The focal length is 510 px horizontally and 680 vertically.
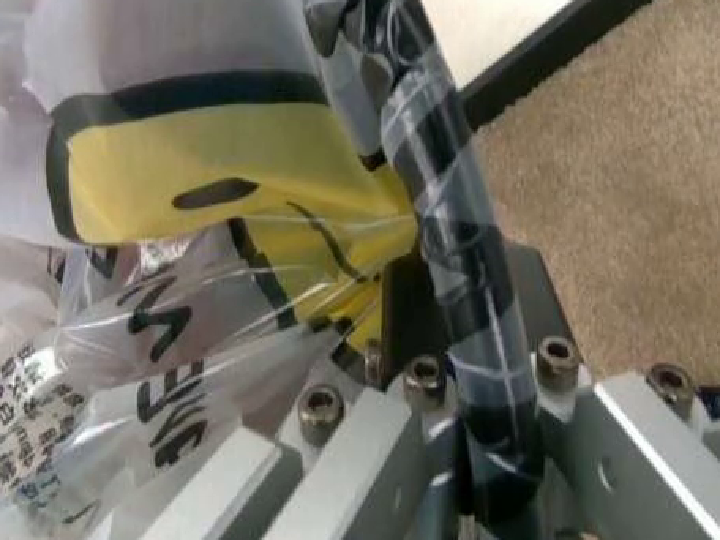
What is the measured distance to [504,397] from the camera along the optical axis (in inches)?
3.08

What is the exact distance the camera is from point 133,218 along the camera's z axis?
0.112 meters

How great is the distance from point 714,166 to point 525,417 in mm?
446

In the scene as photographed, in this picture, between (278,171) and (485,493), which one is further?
(278,171)

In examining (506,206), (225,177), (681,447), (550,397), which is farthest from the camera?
(506,206)

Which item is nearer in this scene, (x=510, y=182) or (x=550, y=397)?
(x=550, y=397)

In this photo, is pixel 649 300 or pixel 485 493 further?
pixel 649 300

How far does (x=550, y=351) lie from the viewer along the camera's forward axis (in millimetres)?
96

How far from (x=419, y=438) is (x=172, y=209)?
65mm

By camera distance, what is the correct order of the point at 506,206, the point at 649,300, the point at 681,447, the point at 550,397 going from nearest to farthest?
the point at 681,447 → the point at 550,397 → the point at 649,300 → the point at 506,206

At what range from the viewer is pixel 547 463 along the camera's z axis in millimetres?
88

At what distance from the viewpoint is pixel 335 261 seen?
5.23 inches

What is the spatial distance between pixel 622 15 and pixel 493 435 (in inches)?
20.73

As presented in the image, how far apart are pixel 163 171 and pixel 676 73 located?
503 millimetres

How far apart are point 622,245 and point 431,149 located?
16.61 inches

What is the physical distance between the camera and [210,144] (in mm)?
110

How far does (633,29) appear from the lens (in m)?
0.490

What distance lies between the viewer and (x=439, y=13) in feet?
1.447

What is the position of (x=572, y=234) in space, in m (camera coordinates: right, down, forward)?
(0.196, -0.024, 0.458)

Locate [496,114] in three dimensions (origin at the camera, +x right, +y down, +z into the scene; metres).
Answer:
(0.145, -0.123, 0.528)

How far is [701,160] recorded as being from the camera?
16.62 inches

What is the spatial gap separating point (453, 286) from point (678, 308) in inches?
15.94

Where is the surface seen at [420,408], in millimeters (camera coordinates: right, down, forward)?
(11, 18, 91)
